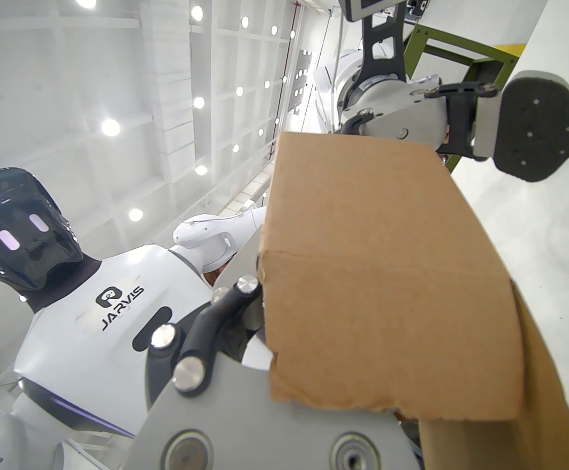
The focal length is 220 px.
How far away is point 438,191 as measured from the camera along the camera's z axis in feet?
0.279

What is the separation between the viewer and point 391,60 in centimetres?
17.7

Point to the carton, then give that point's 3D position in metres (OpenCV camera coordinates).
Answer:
[372,265], at (0.025, 0.009, 0.064)

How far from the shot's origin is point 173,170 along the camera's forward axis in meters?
4.325

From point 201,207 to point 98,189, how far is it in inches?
89.32

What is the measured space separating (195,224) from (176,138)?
14.674 feet

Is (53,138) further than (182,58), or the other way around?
(182,58)

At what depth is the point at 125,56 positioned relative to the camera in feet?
9.523

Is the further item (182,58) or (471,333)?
(182,58)

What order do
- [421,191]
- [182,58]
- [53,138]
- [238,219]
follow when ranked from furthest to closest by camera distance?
[182,58]
[53,138]
[238,219]
[421,191]

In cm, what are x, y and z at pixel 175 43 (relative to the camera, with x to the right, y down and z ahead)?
(-186.4, -323.1, 334.9)

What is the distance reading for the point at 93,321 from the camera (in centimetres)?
29.2

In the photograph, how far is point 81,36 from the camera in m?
2.354

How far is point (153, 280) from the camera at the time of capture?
1.176 ft

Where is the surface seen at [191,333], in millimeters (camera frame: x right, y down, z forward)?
(-29, 30, 68)

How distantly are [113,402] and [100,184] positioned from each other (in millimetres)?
4065

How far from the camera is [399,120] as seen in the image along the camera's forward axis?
5.90 inches

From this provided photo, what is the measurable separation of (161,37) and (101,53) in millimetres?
997
